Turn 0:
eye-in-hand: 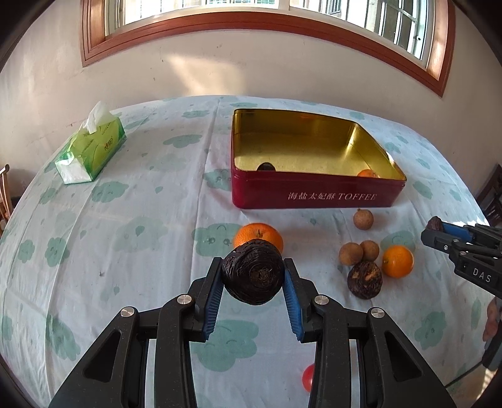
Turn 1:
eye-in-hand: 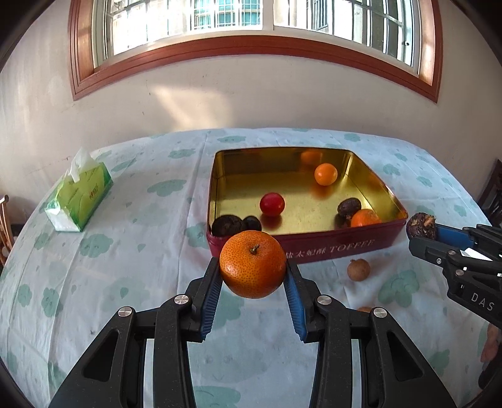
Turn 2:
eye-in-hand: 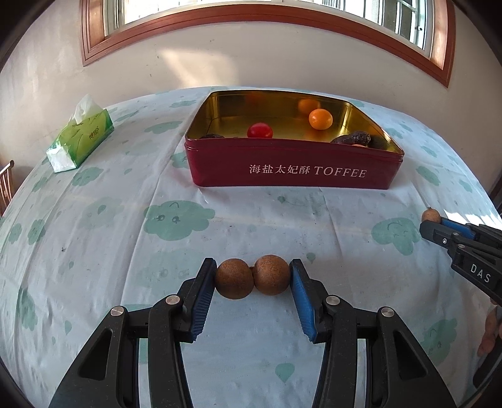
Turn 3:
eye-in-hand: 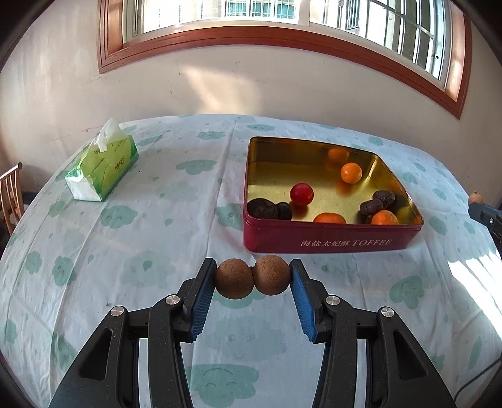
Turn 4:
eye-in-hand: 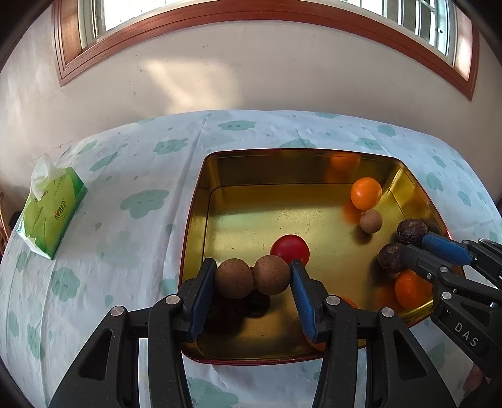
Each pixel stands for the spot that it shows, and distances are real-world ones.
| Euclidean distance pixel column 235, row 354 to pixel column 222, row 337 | 0.6 inches. |
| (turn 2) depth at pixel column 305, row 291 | 3.3 inches. |
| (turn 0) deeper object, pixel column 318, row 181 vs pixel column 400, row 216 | Pixel column 400, row 216. |
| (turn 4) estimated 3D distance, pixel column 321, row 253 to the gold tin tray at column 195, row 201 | 4.7 inches. |
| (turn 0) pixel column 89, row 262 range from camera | 6.0 inches. |
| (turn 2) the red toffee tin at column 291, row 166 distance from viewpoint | 6.6 inches. |
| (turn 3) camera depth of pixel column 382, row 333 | 2.0 inches. |
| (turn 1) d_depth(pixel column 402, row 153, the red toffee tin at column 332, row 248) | 10.3 inches. |
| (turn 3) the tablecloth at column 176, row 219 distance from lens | 9.0 inches. |
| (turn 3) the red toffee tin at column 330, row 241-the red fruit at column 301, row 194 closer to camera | The red toffee tin. |
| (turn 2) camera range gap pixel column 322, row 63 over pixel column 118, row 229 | 12.3 inches. |
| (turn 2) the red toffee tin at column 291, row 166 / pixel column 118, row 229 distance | 6.8 inches. |
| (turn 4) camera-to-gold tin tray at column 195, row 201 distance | 5.7 inches. |
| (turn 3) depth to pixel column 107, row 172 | 9.5 inches. |
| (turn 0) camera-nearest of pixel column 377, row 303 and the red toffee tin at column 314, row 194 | Pixel column 377, row 303. |
